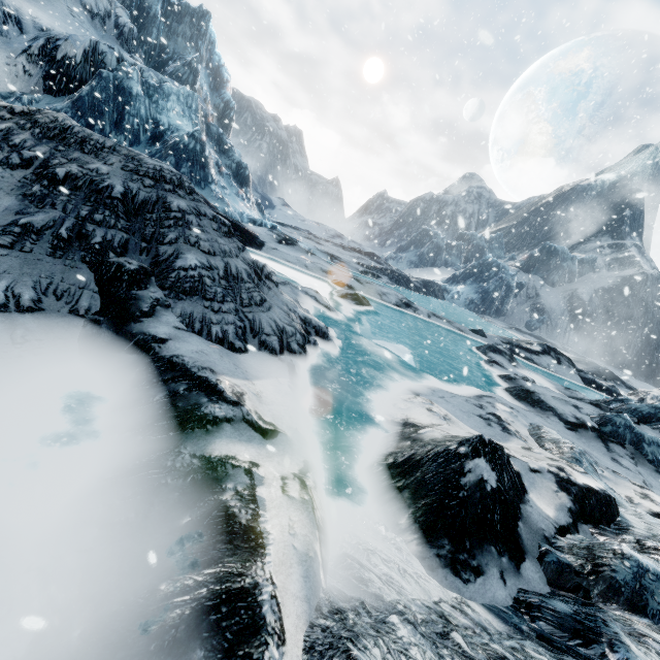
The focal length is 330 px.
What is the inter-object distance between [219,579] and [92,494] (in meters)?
0.82

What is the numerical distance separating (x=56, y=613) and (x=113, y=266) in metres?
2.71

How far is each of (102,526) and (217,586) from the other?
0.64 meters

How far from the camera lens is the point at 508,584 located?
183cm

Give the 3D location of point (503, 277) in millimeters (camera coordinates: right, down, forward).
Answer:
(17854, -5351, 33906)

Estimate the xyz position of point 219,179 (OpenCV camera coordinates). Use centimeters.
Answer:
(-561, -759, 1670)

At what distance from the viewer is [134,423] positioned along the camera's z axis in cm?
208

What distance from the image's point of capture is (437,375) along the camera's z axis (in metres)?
6.29

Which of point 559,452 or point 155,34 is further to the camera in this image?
point 155,34

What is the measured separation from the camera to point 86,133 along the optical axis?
4137 mm

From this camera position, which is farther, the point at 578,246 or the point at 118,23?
the point at 578,246

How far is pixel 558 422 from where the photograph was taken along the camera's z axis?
5.47 metres

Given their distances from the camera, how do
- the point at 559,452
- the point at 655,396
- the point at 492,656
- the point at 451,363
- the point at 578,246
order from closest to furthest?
the point at 492,656
the point at 559,452
the point at 451,363
the point at 655,396
the point at 578,246

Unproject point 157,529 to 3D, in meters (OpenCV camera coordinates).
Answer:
(-0.80, 0.92, 1.53)

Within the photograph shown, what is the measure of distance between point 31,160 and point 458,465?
5143 mm

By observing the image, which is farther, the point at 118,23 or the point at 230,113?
the point at 230,113

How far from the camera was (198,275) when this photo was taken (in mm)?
3553

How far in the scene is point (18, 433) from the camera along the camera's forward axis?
1847mm

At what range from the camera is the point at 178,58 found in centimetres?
2772

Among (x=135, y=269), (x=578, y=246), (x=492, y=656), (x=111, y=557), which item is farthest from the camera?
(x=578, y=246)

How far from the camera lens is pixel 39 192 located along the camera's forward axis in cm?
325

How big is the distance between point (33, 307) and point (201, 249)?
1788mm

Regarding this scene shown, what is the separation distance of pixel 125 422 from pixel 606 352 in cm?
4049
